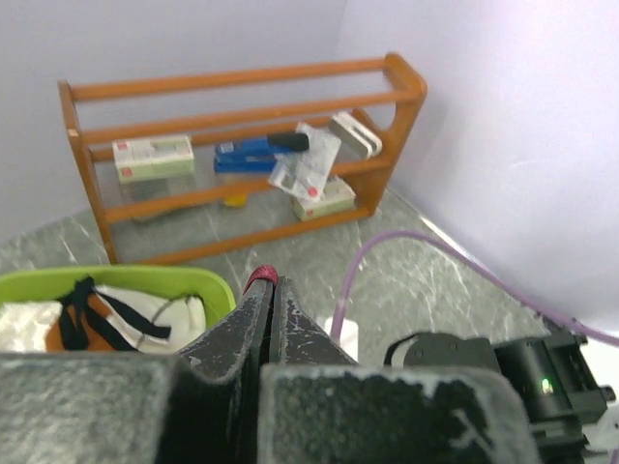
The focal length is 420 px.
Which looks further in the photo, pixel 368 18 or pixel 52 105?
pixel 368 18

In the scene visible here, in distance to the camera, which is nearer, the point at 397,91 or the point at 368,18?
the point at 397,91

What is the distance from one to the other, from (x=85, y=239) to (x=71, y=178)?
10.6 centimetres

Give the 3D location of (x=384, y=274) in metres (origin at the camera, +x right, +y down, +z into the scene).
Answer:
(0.137, 0.078, 0.775)

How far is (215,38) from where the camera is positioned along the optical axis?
0.706m

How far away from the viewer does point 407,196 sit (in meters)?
0.959

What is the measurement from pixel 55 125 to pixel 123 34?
171mm

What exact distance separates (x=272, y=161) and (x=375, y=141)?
0.614ft

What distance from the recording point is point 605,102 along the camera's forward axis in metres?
0.599

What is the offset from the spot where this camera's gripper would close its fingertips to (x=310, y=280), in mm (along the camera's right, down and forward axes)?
(13, 68, 588)

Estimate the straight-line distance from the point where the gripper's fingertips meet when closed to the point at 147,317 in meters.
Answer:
0.424

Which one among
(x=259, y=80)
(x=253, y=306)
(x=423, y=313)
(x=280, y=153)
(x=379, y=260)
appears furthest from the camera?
(x=379, y=260)

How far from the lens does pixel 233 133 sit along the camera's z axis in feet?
2.408

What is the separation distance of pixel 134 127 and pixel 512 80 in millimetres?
578

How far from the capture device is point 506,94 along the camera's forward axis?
2.285 ft

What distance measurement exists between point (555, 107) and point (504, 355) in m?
0.456

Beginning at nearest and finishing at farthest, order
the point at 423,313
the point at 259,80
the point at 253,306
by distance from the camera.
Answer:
the point at 253,306 < the point at 259,80 < the point at 423,313

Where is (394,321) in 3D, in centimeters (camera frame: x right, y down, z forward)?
(14.3, 15.2, 71.5)

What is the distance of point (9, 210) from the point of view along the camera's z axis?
25.69 inches

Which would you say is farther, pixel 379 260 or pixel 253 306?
pixel 379 260

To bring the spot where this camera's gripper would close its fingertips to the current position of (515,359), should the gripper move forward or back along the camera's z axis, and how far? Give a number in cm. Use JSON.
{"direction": "forward", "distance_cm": 21.8}

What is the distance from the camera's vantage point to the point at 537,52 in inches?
25.00

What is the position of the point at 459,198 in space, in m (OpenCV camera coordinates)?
(0.304, -0.068, 0.856)

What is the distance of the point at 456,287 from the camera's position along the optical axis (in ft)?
2.573

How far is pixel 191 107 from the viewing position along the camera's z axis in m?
0.711

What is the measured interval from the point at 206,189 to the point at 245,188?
58 millimetres

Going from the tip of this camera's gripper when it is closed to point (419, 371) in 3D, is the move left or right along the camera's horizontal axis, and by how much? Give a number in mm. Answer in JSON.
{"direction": "right", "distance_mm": 20}
